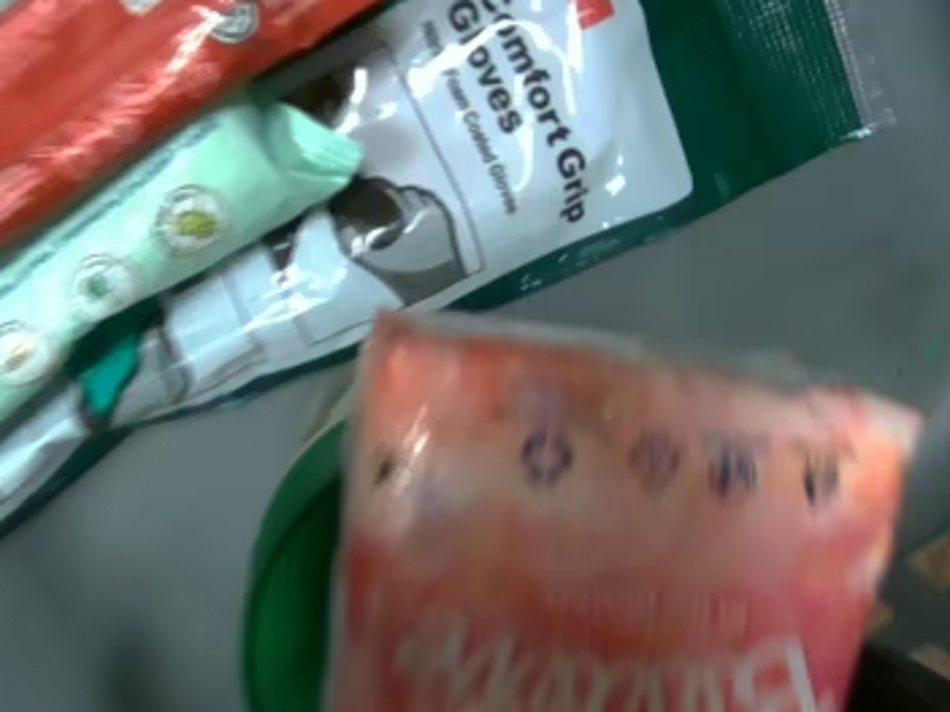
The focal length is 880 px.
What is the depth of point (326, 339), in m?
0.175
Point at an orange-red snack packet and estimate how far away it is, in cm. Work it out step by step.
Pixel: (623, 513)
Edge pixels: (342, 594), (854, 667)
Apparent span = √((854 - 342)² + (667 - 594)²) = 517 px
Real span ≈ 4.6 cm
Depth = focal length × real span / apparent span = 880 × 4.6 / 517 = 7.8 cm
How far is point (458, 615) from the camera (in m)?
0.078
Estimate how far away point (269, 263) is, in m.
0.168
